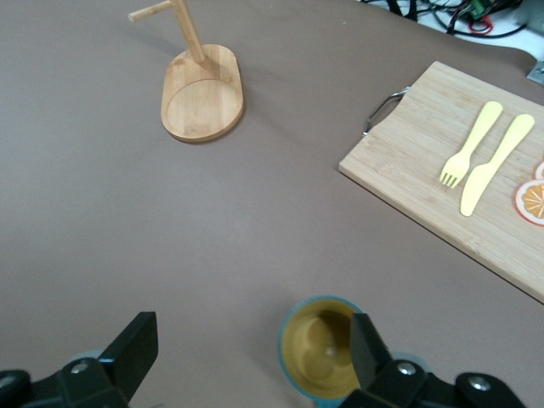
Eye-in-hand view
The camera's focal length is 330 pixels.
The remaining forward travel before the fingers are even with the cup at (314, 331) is 0.132m.
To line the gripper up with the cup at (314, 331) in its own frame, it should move 0.047m right and 0.063m down.
